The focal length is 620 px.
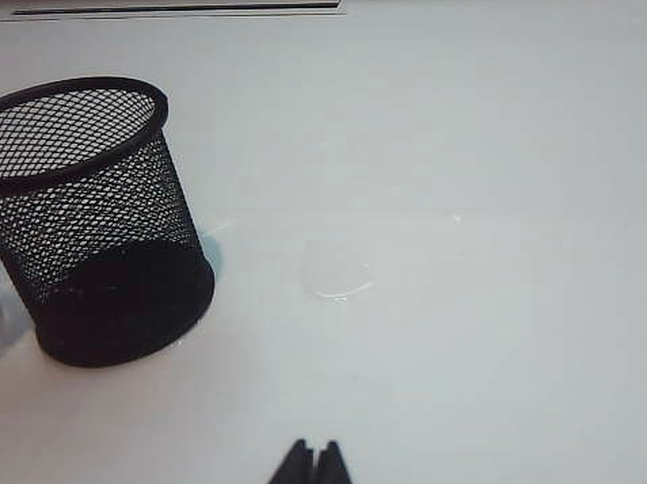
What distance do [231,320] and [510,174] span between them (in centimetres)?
18.9

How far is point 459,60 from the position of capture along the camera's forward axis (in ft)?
1.663

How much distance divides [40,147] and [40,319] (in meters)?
0.076

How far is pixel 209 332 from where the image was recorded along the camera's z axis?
0.968 feet

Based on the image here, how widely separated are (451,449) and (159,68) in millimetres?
444

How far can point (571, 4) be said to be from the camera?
1.902ft

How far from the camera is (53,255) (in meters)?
0.257

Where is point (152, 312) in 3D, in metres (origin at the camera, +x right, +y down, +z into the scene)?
(-0.076, 0.031, 0.284)

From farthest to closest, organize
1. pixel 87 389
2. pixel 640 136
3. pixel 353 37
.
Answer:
1. pixel 353 37
2. pixel 640 136
3. pixel 87 389

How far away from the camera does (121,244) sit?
0.866 feet

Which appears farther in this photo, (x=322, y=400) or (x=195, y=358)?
(x=195, y=358)

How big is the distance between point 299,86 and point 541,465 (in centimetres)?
36.0

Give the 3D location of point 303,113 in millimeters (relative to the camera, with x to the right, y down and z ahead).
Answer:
(-15, -96, 461)

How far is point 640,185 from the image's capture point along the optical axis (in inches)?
13.54

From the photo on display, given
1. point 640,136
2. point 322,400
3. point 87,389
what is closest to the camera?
point 322,400

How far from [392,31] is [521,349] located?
39.3 cm

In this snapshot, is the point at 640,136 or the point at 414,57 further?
the point at 414,57

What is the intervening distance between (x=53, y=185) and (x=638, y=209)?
0.287 m

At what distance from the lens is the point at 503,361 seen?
260mm

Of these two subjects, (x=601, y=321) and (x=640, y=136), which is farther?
(x=640, y=136)

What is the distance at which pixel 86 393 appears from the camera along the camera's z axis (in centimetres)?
27.7

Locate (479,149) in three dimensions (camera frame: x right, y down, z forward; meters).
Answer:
(0.102, -0.060, 0.394)

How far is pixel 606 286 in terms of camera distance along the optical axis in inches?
11.26
